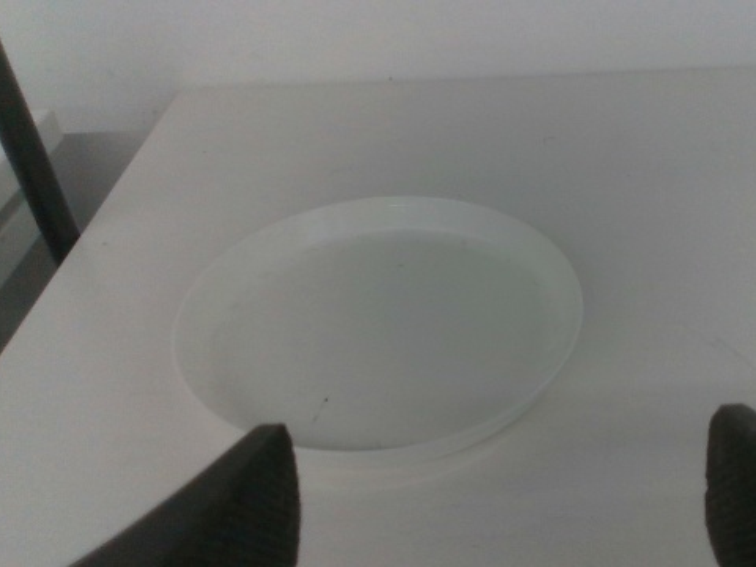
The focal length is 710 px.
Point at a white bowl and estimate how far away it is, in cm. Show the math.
Position in the image: (381, 322)
Opposite edges: (181, 306), (575, 341)
Size in the image = √((575 - 181)² + (341 - 306)²) = 396 px
Physical size ≈ 18.5 cm
Depth = focal length · physical size / size in the image = 710 · 18.5 / 396 = 33.2 cm
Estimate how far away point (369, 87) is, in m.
0.60
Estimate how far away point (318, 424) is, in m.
0.29
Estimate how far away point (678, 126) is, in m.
0.53
